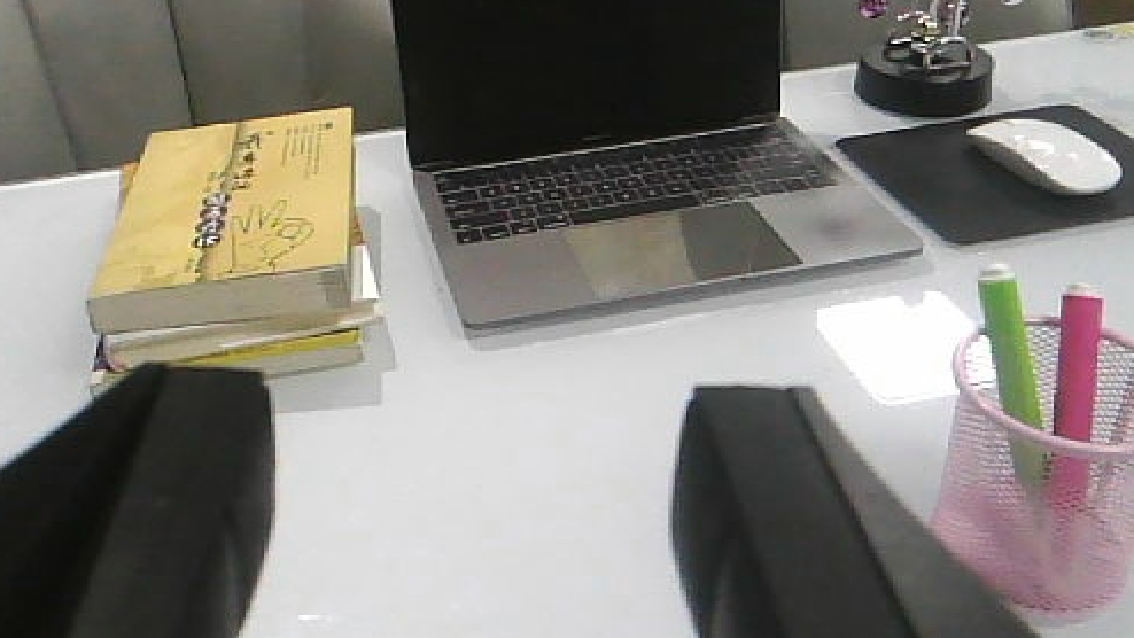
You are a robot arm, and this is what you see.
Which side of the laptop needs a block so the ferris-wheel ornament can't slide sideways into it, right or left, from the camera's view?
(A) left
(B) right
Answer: (B) right
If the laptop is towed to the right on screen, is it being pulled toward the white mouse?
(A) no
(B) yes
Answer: (B) yes
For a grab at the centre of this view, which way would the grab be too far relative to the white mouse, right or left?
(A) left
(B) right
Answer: (A) left
